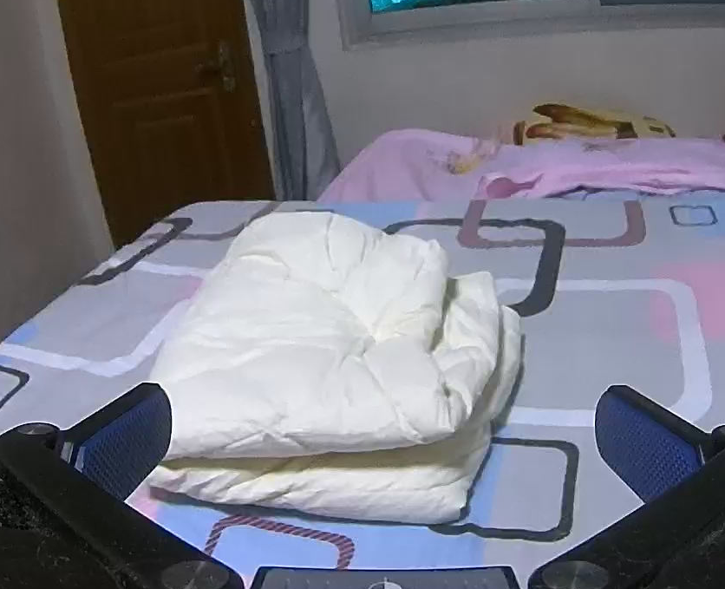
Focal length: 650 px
Please report the distance between the lens and the point at (53, 55).

Approx. 246 centimetres.

How far away does the point at (562, 43) sit from the point where this was shot?

Approx. 203 centimetres.

Measure the point at (53, 55) to the point at (101, 221), straight line.

Approx. 79 centimetres.

Depth reading at the point at (27, 225)?

Approx. 245 centimetres.

What's the camera depth reading for the point at (166, 78)?

Approx. 239 centimetres.

Looking at this photo, what's the depth of the point at (259, 10)?

Approx. 206 centimetres.

please estimate depth for the point at (468, 148)

Approx. 151 centimetres.

